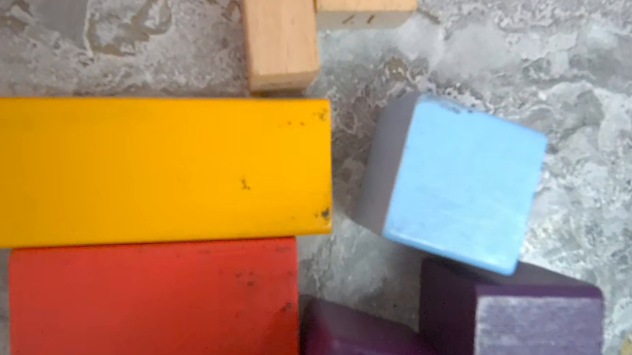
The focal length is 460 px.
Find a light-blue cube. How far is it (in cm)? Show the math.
Location: (453, 174)
Endpoints: (430, 252), (472, 110)
Apparent size = √((472 - 430)² + (252 - 110)²) = 148 px
Actual size ≈ 2.9 cm
Depth = focal length · actual size / apparent size = 460 · 2.9 / 148 = 9.0 cm
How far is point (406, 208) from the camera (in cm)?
9.3
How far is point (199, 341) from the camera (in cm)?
10.1
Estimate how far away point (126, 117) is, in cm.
9.9
